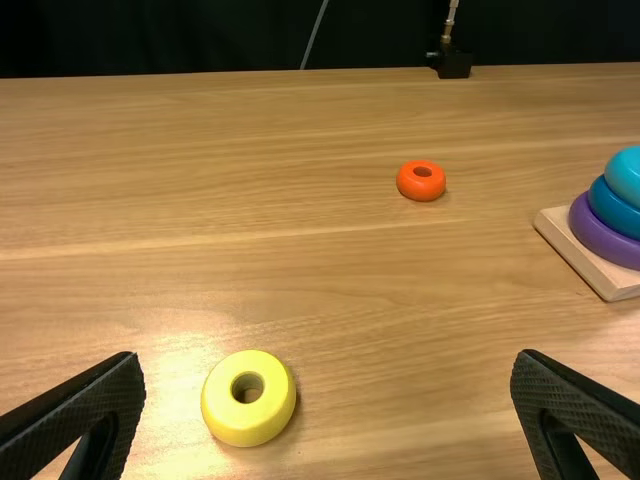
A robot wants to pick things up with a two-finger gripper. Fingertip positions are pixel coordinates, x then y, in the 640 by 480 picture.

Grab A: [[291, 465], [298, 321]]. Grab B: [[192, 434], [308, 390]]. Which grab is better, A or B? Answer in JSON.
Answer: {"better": "B", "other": "slips"}

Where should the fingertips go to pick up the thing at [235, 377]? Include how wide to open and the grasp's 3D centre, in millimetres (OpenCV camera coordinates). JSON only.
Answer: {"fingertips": [[183, 426], [312, 384]], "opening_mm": 69, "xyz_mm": [-38, 88, 205]}

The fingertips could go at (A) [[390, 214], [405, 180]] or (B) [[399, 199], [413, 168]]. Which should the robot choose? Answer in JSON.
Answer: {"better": "B", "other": "finger_hits_object"}

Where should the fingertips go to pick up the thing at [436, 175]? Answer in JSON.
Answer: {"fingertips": [[384, 179], [455, 193]]}

